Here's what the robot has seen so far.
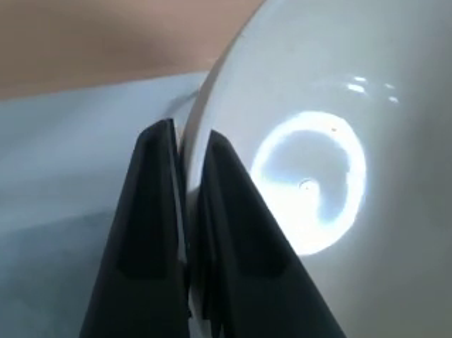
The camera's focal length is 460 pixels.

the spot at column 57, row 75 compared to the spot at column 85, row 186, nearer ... The spot at column 57, row 75
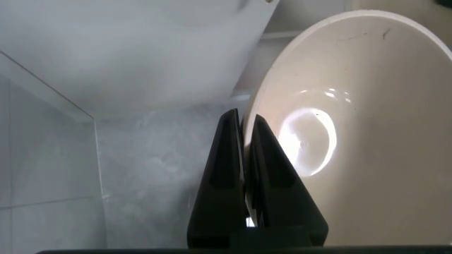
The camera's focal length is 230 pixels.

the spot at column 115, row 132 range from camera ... 29.2 inches
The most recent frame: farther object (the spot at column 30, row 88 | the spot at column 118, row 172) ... The spot at column 118, row 172
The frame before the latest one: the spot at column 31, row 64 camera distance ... 9.2 inches
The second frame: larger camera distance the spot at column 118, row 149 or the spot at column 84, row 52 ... The spot at column 118, row 149
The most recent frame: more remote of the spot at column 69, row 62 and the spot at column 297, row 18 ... The spot at column 297, row 18
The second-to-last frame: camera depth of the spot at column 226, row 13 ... 11.2 inches
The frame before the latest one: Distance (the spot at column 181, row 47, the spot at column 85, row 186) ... 15.9 inches
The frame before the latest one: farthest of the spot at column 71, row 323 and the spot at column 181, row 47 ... The spot at column 71, row 323
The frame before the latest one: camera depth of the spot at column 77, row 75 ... 9.5 inches
